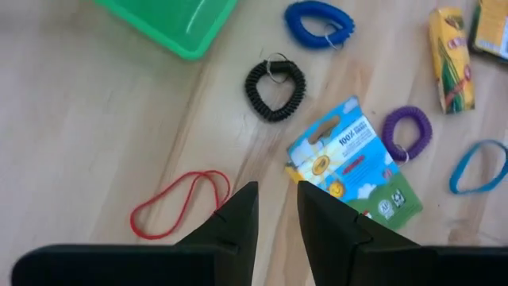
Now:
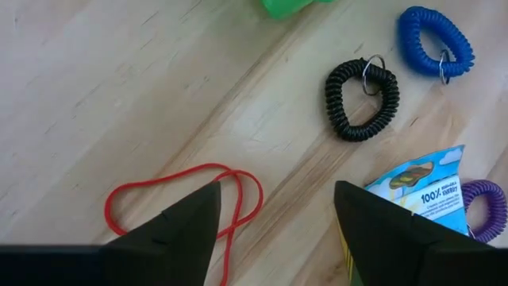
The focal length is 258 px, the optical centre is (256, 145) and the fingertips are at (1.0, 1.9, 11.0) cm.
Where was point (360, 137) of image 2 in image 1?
[283, 115]
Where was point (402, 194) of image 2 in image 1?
[323, 145]
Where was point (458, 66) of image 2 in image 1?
[345, 31]
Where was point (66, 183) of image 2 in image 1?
[104, 212]
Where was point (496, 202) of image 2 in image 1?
[420, 119]
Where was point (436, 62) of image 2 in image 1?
[323, 37]
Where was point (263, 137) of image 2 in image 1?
[216, 141]
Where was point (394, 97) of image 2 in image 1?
[300, 76]
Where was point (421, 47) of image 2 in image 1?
[308, 31]
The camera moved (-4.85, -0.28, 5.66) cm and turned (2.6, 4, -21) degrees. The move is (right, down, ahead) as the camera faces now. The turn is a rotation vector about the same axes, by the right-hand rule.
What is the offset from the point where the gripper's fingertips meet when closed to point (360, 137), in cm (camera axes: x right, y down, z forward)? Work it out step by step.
Match in image 1: (283, 115)
Lens distortion: small
Without the rotation = (283, 115) rotated by (-2.6, -4, 21) degrees = (272, 135)
Parallax in x = 272 − 360 = -88 px
Pixels from centre = 272 − 256 = 16 px
Depth = (focal length × move right − pixels from centre × move ahead) ÷ parallax = (258 × (-4.85) − 16 × 5.66) ÷ (-88) = (-1251.3 − 90.56) ÷ (-88) = -1341.86 ÷ (-88) = 15.2 cm
Right of the camera = (x − centre x) × depth ÷ focal length = (360 − 256) × 15.2 ÷ 258 = 6.1 cm
Down from the camera = (y − centre y) × depth ÷ focal length = (137 − 145) × 15.2 ÷ 258 = -0.5 cm
From the fingertips = (right, down, depth) − fingertips = (6.1, -0.5, 15.2) − (1.0, 1.9, 11.0) = (5.1, -2.4, 4.2) cm
Is that point where the fingertips would close? no
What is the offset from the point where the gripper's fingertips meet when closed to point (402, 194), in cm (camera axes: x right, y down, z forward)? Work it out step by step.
Match in image 1: (323, 145)
Lens distortion: small
Without the rotation = (323, 145) rotated by (-2.6, -4, 21) degrees = (298, 177)
Parallax in x = 298 − 402 = -104 px
Pixels from centre = 298 − 256 = 42 px
Depth = (focal length × move right − pixels from centre × move ahead) ÷ parallax = (258 × (-4.85) − 42 × 5.66) ÷ (-104) = (-1251.3 − 237.72) ÷ (-104) = -1489.02 ÷ (-104) = 14.3 cm
Right of the camera = (x − centre x) × depth ÷ focal length = (402 − 256) × 14.3 ÷ 258 = 8.1 cm
Down from the camera = (y − centre y) × depth ÷ focal length = (194 − 145) × 14.3 ÷ 258 = 2.7 cm
From the fingertips = (right, down, depth) − fingertips = (8.1, 2.7, 14.3) − (1.0, 1.9, 11.0) = (7.1, 0.8, 3.3) cm
Is that point where the fingertips would close? no
